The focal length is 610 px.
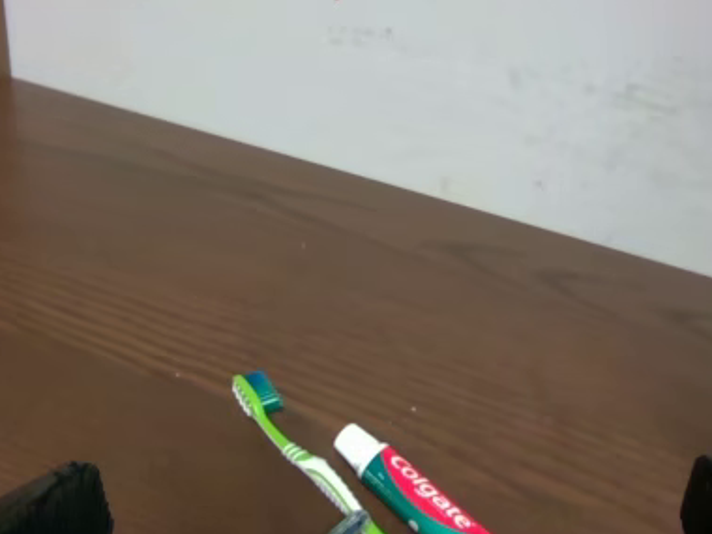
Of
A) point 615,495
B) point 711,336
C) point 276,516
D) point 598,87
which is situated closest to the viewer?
point 276,516

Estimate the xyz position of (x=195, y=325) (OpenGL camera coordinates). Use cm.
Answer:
(-10.0, -3.7, -38.7)

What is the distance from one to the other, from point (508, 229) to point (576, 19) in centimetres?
19.6

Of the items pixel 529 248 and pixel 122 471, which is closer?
pixel 122 471

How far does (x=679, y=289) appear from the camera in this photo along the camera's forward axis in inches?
21.74

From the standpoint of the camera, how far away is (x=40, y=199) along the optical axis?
0.484 metres

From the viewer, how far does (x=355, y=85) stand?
593mm

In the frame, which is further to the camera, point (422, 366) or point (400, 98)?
point (400, 98)

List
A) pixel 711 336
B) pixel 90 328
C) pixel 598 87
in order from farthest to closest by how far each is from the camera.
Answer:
pixel 598 87 > pixel 711 336 > pixel 90 328

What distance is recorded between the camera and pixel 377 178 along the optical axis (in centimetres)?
63.3

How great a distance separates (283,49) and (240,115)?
85mm

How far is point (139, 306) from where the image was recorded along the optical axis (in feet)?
1.292

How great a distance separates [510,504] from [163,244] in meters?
0.305

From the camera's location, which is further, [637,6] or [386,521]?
[637,6]

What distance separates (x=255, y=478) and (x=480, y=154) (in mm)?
402

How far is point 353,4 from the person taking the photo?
560 mm

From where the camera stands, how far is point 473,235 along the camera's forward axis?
56.9 cm

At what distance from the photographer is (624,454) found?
0.354 meters

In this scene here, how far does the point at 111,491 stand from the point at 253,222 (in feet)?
0.907

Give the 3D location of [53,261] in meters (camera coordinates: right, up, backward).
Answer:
(-0.204, 0.004, -0.419)

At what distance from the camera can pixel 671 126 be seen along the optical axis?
1.750 feet

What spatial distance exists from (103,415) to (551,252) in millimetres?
414

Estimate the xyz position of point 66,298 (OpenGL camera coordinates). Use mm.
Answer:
(-181, -20, -387)
